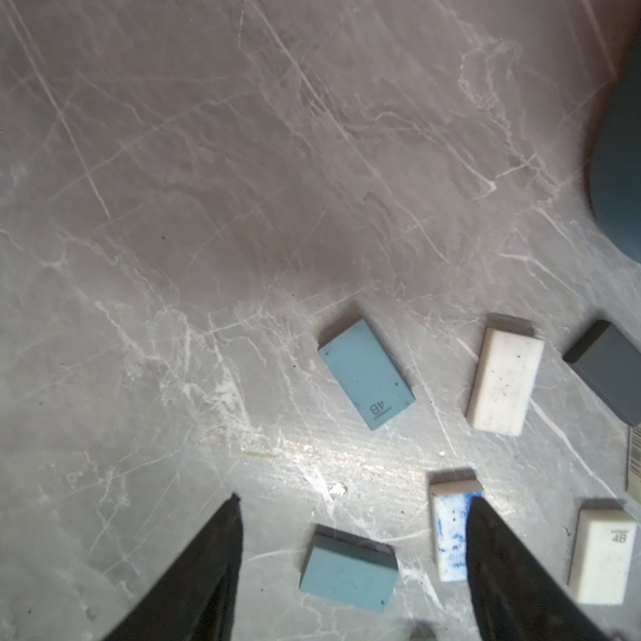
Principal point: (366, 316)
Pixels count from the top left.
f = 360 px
where's the white block eraser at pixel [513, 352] relative to the fingertips? xyz in inches, axes x forward, y left, z up
(2.6, -2.7, 1.4)
